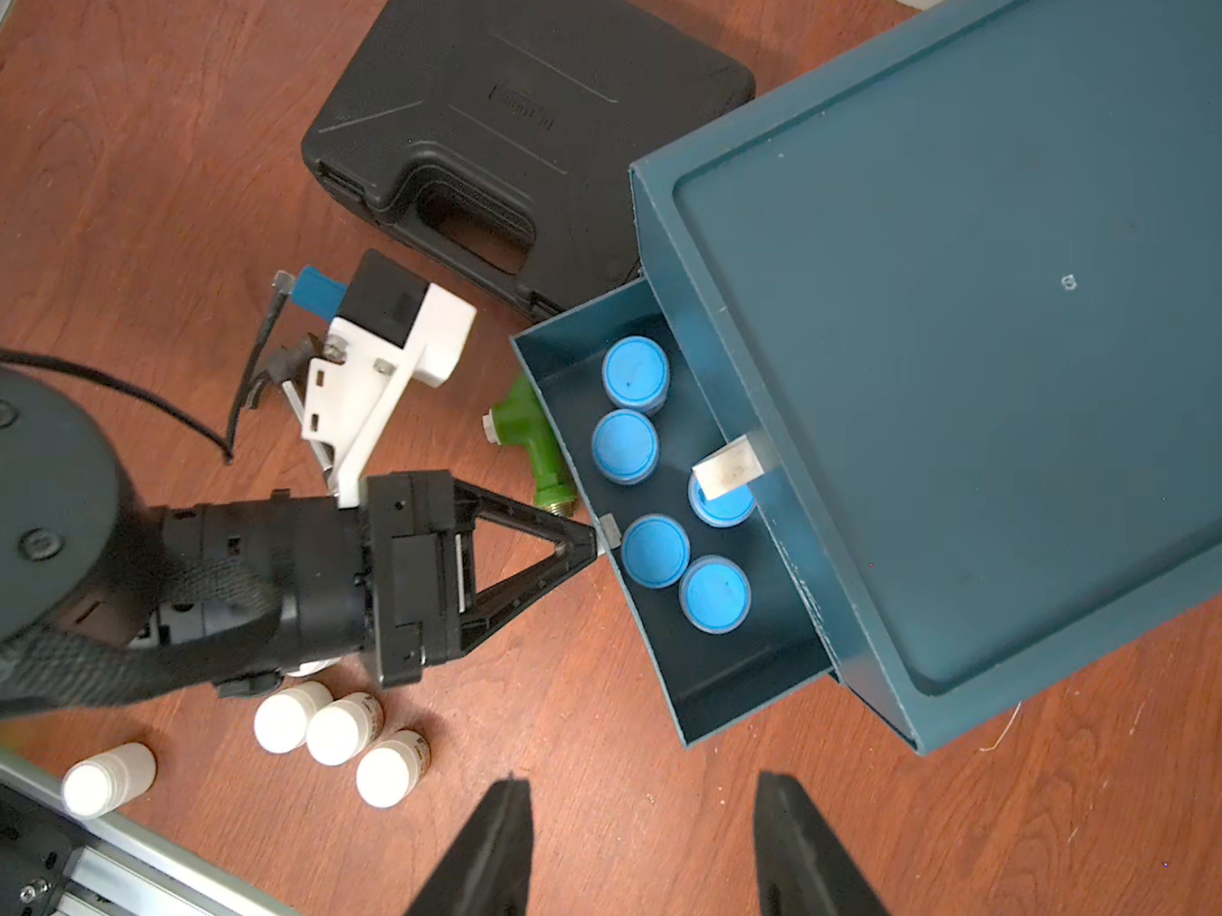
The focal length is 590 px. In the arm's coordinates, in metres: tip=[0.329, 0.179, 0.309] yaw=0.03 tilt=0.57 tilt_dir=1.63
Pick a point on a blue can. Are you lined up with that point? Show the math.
Blue can: pixel (638, 365)
Where the gripper would land: (663, 631)
Error right in the image ≈ -0.013 m
Error up in the image ≈ 0.126 m
Image right, in the arm's axes = (cos(yaw), sin(yaw)) = (cos(0.03), sin(0.03)) = (1.000, 0.030)
Image up, in the arm's axes = (-sin(yaw), cos(yaw)) = (-0.030, 1.000)
Move = error right × image right + error up × image up = -0.013 × (1.000, 0.030) + 0.126 × (-0.030, 1.000) = (-0.017, 0.126) m
New position = tip + move = (0.329, 0.179) + (-0.017, 0.126) = (0.312, 0.305) m
Length of the move = √((-0.017)² + 0.126²) = 0.127 m
Lined up (within 0.02 m)? 0.127 ≥ 0.02, so no
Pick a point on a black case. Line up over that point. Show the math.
Black case: pixel (515, 83)
Where the gripper would land: (663, 631)
Error right in the image ≈ -0.091 m
Error up in the image ≈ 0.300 m
Image right, in the arm's axes = (cos(yaw), sin(yaw)) = (cos(0.03), sin(0.03)) = (1.000, 0.030)
Image up, in the arm's axes = (-sin(yaw), cos(yaw)) = (-0.030, 1.000)
Move = error right × image right + error up × image up = -0.091 × (1.000, 0.030) + 0.300 × (-0.030, 1.000) = (-0.100, 0.297) m
New position = tip + move = (0.329, 0.179) + (-0.100, 0.297) = (0.229, 0.476) m
Length of the move = √((-0.100)² + 0.297²) = 0.313 m
Already lined up (within 0.02 m)? 0.313 ≥ 0.02, so no
